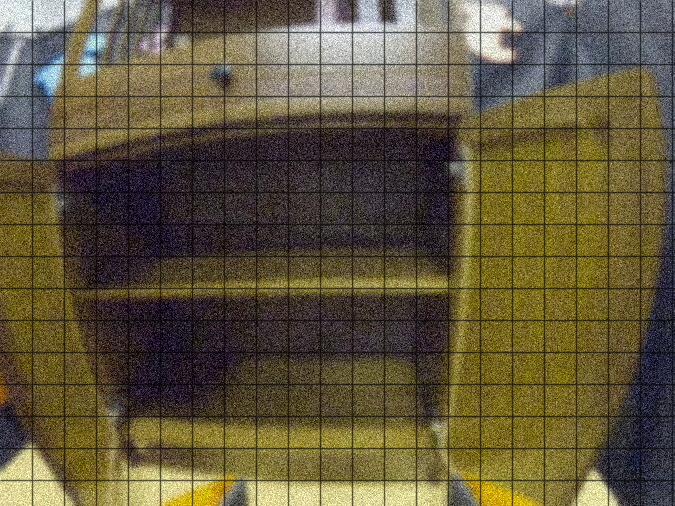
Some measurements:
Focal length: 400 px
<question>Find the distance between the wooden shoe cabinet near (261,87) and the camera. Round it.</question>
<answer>0.46 m</answer>
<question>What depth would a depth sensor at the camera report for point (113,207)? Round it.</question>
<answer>0.65 m</answer>
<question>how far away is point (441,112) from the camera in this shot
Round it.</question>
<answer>0.44 m</answer>
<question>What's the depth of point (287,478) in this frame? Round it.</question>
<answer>0.56 m</answer>
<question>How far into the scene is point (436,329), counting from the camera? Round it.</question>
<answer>0.63 m</answer>
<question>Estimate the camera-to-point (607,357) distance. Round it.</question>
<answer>0.20 m</answer>
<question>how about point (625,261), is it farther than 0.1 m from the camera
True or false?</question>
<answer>True</answer>
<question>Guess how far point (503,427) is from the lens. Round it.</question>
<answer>0.34 m</answer>
